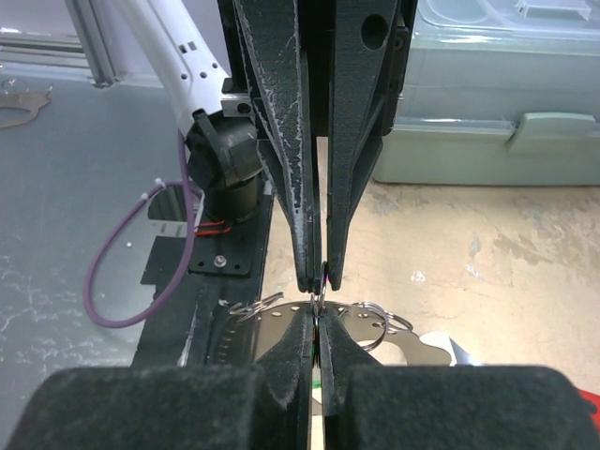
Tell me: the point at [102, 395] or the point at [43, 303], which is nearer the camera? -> The point at [102, 395].
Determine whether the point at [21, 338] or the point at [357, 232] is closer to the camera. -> The point at [21, 338].
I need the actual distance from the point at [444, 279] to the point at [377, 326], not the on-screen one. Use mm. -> 108 mm.
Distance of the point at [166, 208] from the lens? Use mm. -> 516 mm.
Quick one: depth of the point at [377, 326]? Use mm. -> 425 mm.
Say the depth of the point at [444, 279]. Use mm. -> 469 mm.
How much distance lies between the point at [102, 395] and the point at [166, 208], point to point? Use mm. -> 506 mm.
